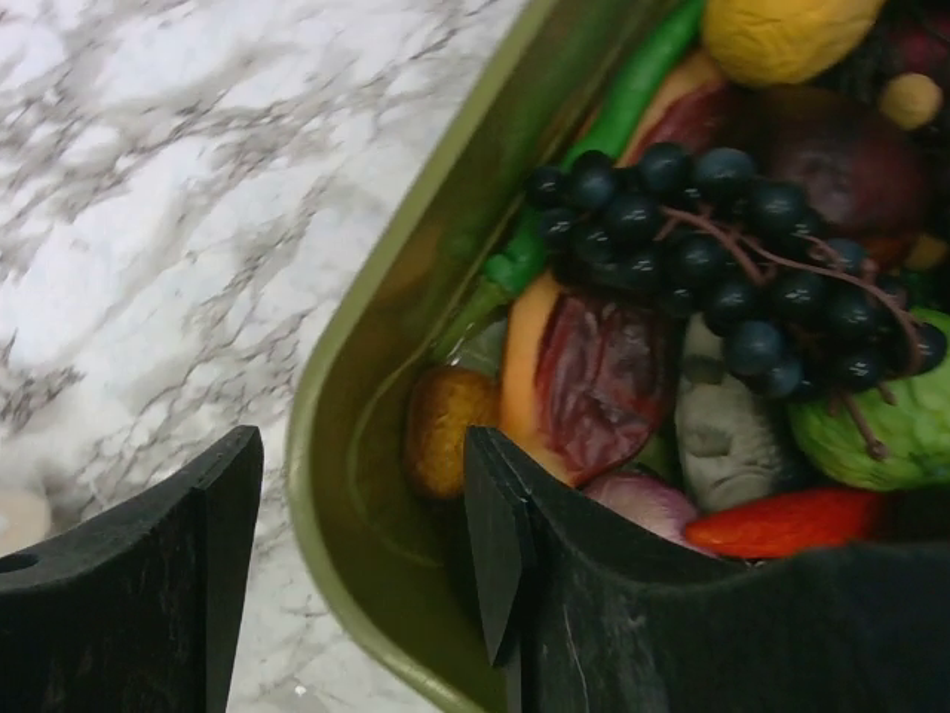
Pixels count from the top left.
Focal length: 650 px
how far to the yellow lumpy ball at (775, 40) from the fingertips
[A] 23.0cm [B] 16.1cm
[A]

